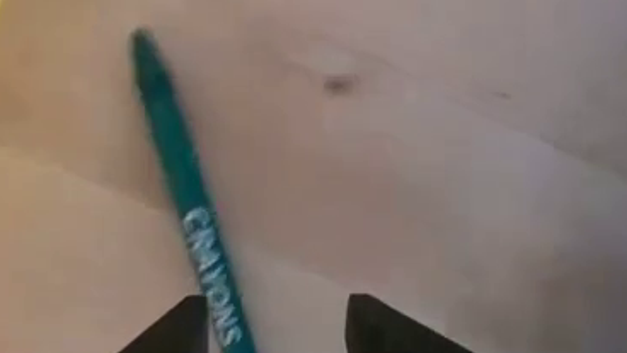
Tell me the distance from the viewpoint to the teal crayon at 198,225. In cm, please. The camera is 11.8 cm from the teal crayon at 198,225.
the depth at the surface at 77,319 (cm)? Around 12.0 cm.
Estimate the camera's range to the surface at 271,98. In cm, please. It's 11.9 cm away.
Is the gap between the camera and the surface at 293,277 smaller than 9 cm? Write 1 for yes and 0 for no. 0
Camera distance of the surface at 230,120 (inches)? Close to 4.6 in.
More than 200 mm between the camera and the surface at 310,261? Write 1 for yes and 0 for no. 0
